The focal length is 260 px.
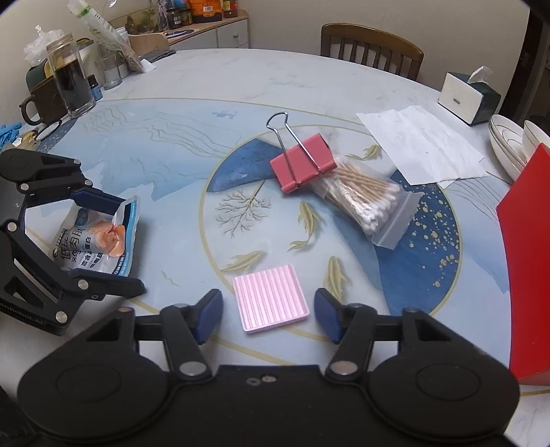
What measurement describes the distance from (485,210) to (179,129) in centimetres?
39.0

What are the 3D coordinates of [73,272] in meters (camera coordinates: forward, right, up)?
(0.120, -0.119, -0.023)

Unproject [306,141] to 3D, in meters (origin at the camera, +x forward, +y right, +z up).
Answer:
(0.204, 0.030, 0.079)

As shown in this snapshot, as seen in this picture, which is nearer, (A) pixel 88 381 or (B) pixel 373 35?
(A) pixel 88 381

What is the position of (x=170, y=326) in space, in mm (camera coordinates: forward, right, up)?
(79, -34, -31)

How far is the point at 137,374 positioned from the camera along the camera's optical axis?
1.93 inches

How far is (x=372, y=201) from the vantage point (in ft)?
0.631

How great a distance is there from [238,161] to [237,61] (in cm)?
36.4

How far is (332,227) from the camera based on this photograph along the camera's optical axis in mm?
205

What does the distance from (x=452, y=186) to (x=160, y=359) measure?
328 mm

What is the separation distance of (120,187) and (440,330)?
28.9cm

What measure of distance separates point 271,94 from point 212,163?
18.0 cm

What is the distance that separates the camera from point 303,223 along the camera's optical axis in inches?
8.16

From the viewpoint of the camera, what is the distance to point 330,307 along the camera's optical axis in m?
0.112

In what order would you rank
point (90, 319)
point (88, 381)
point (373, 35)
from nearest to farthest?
point (88, 381), point (90, 319), point (373, 35)

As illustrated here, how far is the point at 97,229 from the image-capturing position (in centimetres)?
17.9

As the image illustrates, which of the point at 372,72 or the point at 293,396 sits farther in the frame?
the point at 372,72

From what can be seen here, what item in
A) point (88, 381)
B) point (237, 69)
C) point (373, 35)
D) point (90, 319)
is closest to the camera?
point (88, 381)

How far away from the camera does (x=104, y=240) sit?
175mm

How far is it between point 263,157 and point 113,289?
0.188m

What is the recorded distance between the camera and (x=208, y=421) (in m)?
0.040

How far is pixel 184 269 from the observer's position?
0.603ft

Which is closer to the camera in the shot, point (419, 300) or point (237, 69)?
point (419, 300)
